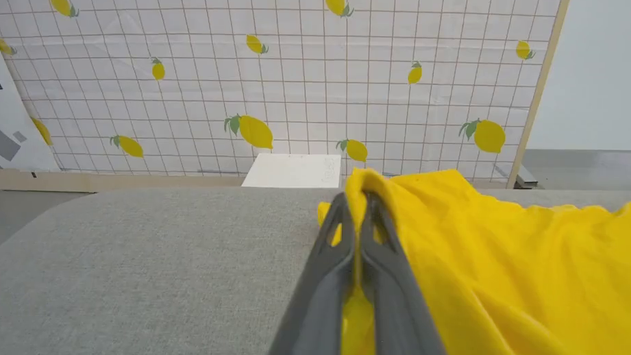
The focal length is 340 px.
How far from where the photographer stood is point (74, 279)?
277 millimetres

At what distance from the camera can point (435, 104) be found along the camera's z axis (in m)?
0.788

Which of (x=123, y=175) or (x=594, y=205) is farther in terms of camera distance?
(x=123, y=175)

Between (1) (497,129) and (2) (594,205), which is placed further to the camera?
(1) (497,129)

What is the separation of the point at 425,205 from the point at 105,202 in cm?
34.7

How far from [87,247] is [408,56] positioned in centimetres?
68.0

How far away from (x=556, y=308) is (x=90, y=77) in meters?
1.003

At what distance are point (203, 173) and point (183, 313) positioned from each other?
77.3 cm

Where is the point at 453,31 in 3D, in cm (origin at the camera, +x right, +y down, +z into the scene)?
(29.8, -31.8, 69.9)

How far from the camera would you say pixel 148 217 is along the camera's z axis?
1.131 ft

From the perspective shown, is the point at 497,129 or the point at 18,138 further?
the point at 18,138

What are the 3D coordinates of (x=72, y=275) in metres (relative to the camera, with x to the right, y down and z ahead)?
(-0.197, 0.079, 0.281)

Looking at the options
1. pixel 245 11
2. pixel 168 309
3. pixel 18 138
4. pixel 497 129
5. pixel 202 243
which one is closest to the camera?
pixel 168 309

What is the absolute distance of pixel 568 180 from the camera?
100.1 centimetres

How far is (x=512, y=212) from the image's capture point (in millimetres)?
303

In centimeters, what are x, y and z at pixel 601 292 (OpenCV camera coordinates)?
(20.9, 8.5, 22.2)

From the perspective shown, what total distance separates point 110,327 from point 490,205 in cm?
32.5

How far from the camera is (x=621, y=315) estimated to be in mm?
205

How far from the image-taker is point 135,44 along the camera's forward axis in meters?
0.785

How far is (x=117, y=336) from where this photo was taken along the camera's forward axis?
224 mm

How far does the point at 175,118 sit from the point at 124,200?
54.5 cm

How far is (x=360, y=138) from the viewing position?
33.71 inches

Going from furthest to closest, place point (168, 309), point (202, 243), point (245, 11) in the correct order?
point (245, 11)
point (202, 243)
point (168, 309)
